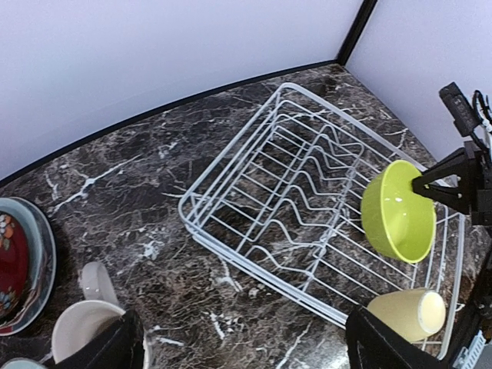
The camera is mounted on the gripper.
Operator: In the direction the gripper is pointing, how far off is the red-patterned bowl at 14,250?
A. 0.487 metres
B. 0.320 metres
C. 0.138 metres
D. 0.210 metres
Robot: C
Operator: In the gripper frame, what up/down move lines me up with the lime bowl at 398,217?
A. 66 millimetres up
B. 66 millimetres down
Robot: B
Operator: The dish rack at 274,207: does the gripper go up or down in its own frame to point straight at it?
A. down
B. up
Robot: A
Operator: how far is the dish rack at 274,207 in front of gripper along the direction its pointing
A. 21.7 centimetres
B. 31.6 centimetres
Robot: B
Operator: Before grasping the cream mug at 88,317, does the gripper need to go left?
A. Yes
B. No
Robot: A
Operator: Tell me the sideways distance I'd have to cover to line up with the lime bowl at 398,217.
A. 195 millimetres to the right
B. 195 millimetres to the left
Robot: A
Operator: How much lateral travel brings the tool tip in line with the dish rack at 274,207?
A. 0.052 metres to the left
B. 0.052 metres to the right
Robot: B
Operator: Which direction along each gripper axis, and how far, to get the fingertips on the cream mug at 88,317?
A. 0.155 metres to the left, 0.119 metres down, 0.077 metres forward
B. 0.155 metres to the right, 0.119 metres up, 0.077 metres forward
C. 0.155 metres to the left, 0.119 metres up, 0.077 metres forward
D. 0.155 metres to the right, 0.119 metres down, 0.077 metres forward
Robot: A
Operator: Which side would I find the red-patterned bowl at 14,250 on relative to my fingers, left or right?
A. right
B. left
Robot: B
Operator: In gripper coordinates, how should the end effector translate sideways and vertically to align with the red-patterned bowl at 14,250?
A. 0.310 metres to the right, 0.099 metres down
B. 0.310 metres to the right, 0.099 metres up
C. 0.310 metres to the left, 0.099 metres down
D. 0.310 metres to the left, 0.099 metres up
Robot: C
